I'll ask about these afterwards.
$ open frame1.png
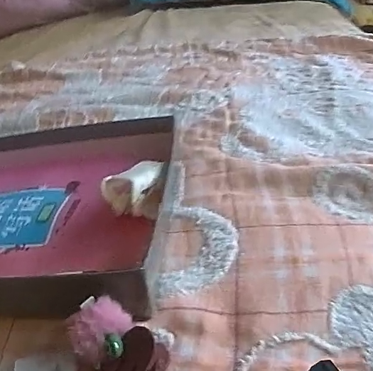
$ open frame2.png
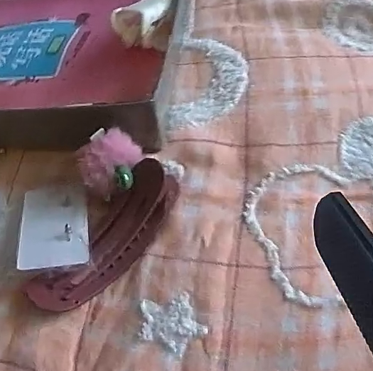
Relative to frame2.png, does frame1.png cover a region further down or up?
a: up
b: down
a
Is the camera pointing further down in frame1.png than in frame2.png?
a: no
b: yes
a
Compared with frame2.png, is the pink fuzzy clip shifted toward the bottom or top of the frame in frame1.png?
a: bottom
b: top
a
